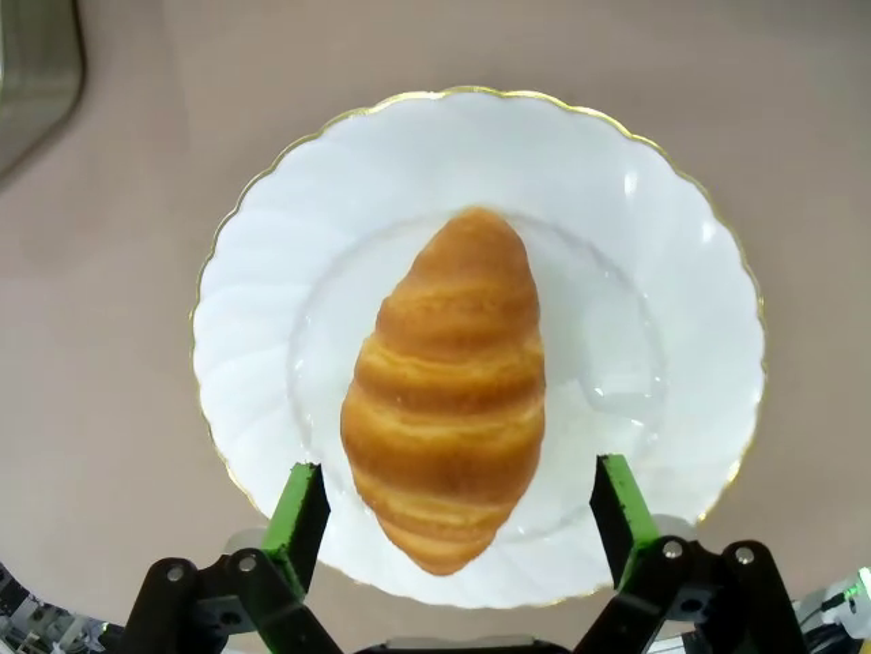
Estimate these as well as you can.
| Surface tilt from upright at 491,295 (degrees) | 69 deg |
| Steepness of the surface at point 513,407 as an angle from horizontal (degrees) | 39 deg |
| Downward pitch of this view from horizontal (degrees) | 67 deg |
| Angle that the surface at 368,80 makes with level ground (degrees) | 0 deg |
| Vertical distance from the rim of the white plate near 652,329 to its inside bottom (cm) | 1 cm |
